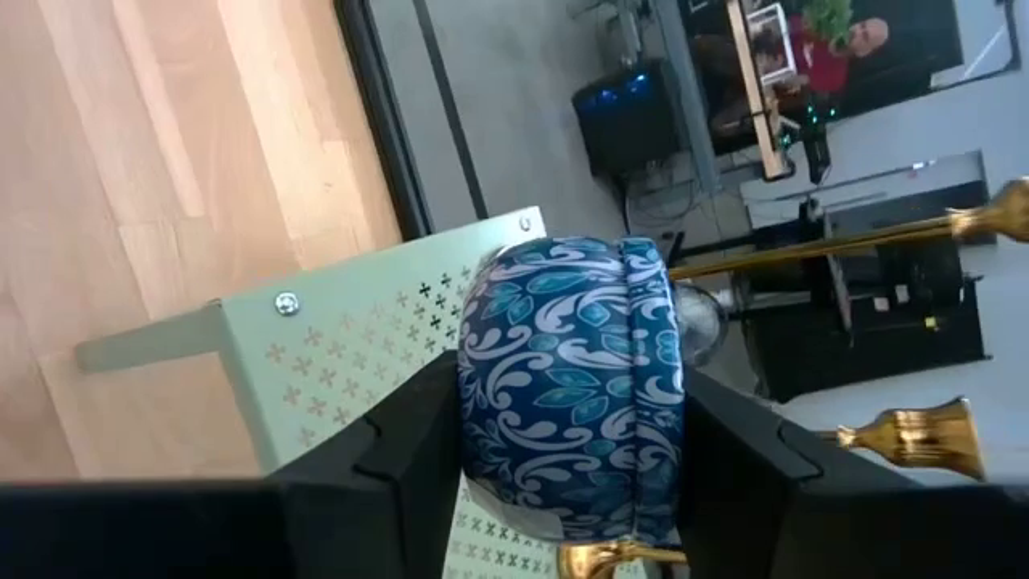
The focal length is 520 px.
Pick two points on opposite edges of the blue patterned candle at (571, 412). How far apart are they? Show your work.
True span ≈ 5.4 cm
Opposite edges: (571, 238), (571, 539)
Apparent span = 539 - 238 = 301 px
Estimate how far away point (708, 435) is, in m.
0.077
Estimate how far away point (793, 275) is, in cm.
329.4
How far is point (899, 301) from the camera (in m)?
2.772
